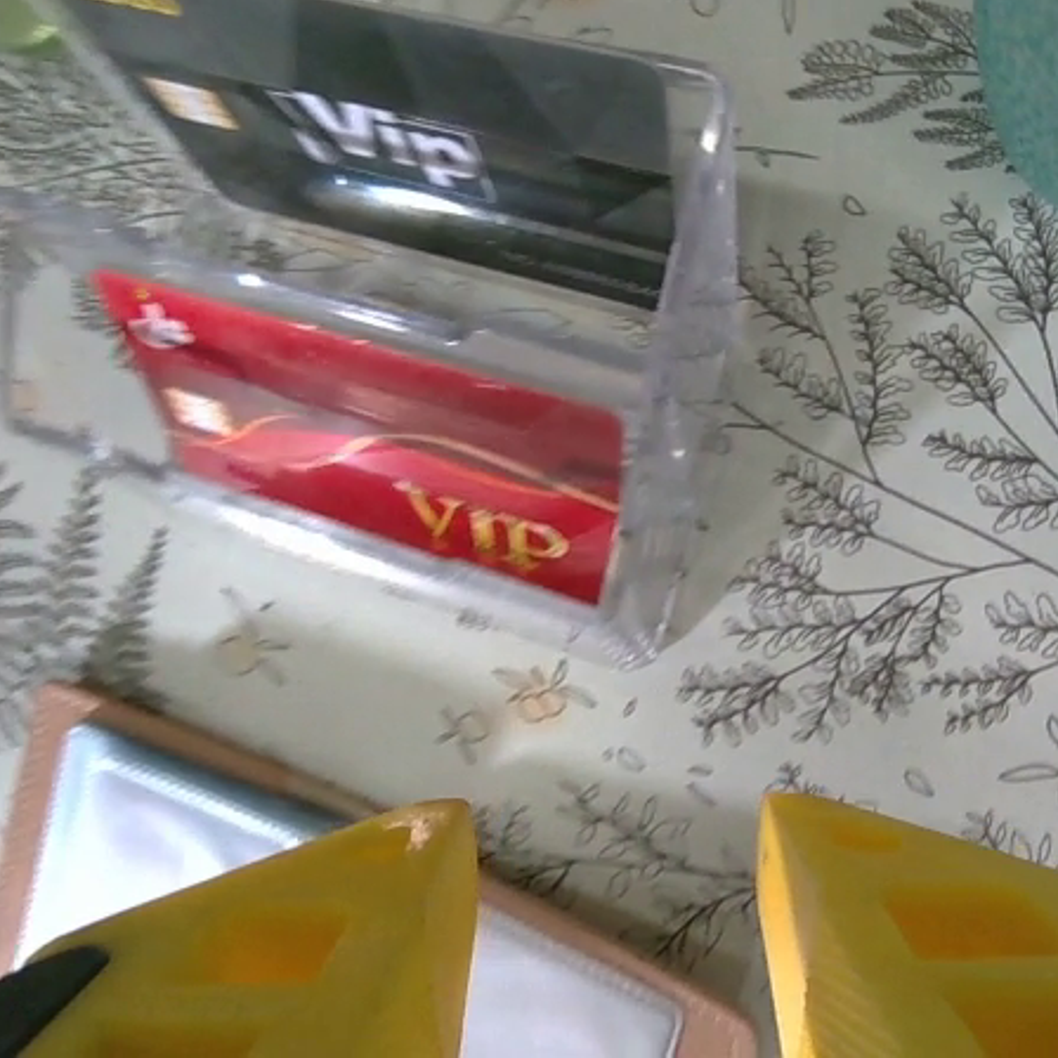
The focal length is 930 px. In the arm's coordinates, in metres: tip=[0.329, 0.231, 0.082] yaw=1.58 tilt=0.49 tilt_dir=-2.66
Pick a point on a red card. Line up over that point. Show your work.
Red card: at (423, 454)
Where the gripper would land: (708, 685)
Gap right in the picture: about -0.039 m
Gap up in the picture: about 0.041 m
Picture right, in the arm's axes = (cos(yaw), sin(yaw)) = (cos(1.58), sin(1.58)) = (-0.009, 1.000)
Picture up, in the arm's axes = (-sin(yaw), cos(yaw)) = (-1.000, -0.009)
Move = gap right * picture right + gap up * picture up = -0.039 * (-0.009, 1.000) + 0.041 * (-1.000, -0.009) = (-0.041, -0.039) m
New position = tip + move = (0.329, 0.231) + (-0.041, -0.039) = (0.288, 0.192) m
Length of the move = sqrt((-0.041)^2 + (-0.039)^2) = 0.057 m
Lined up to begin with (within 0.02 m)? 0.057 >= 0.02, so no
